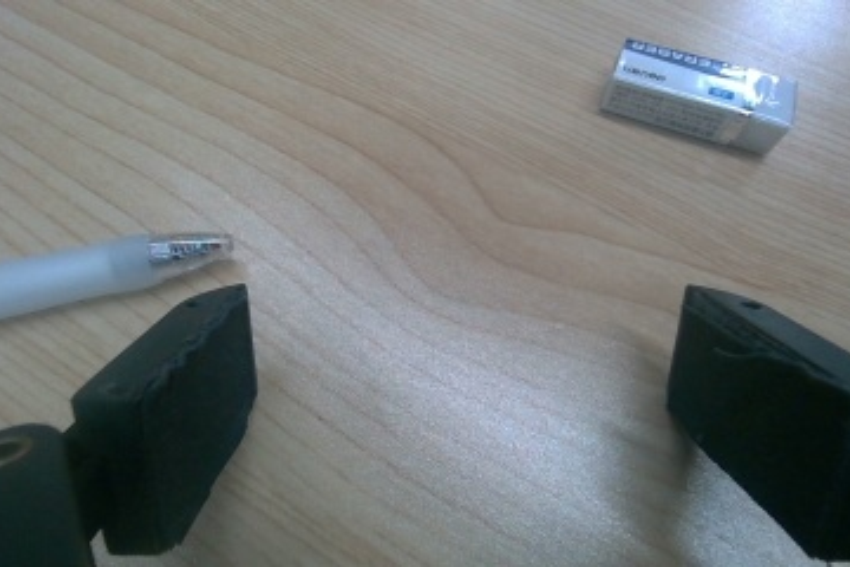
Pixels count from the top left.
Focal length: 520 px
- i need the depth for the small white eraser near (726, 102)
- Approx. 4.9 in.
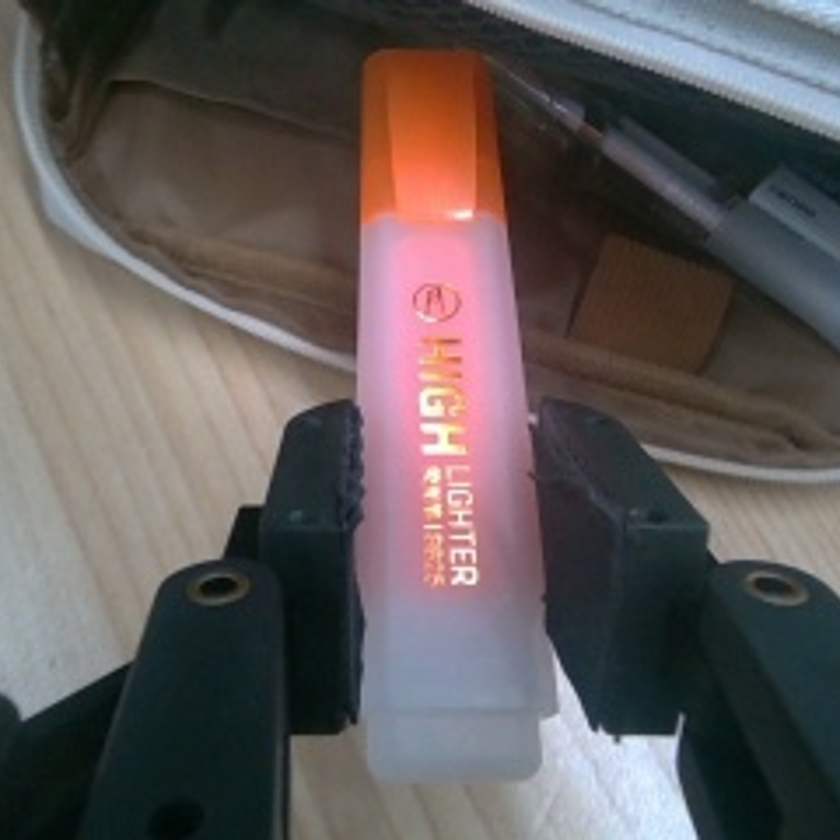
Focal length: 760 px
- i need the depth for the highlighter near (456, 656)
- Approx. 3.2 in.
